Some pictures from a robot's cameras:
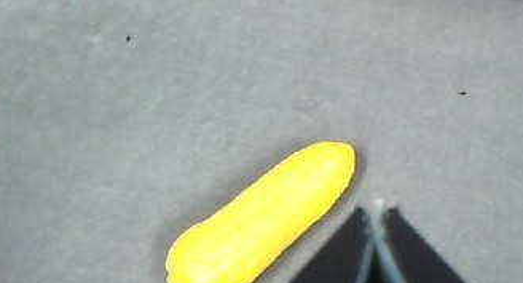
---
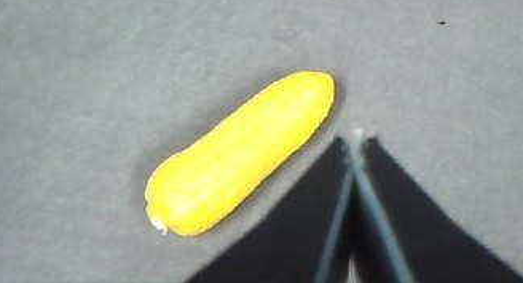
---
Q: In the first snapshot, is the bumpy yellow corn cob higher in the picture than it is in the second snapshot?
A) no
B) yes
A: A)
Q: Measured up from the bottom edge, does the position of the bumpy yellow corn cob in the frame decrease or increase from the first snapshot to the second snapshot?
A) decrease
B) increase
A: B)
